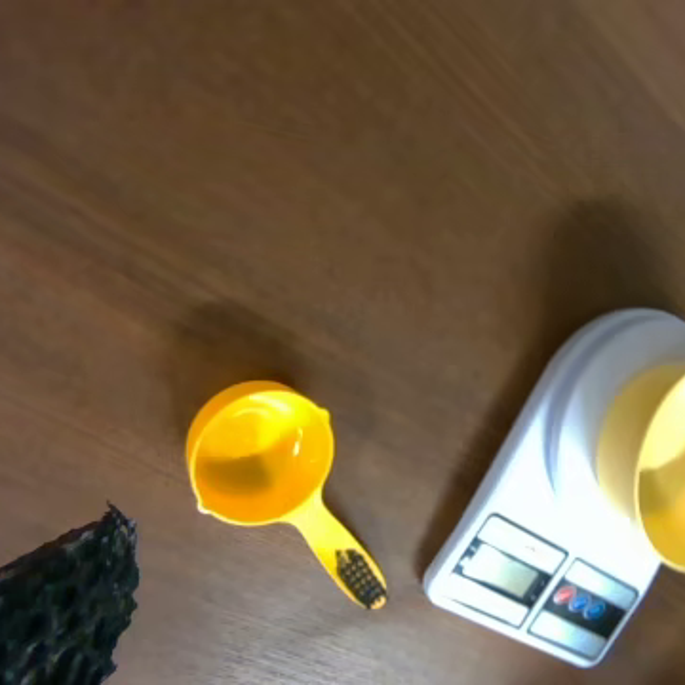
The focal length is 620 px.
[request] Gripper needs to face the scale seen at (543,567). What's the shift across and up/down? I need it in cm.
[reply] Right: 6.7 cm, down: 21.3 cm
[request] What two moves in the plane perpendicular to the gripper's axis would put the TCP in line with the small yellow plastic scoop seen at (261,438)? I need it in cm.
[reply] Left: 8.4 cm, down: 10.4 cm
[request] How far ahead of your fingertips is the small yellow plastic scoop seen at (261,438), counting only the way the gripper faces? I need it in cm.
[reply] 18.2 cm
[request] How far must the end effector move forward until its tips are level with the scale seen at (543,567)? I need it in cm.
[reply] 20.4 cm
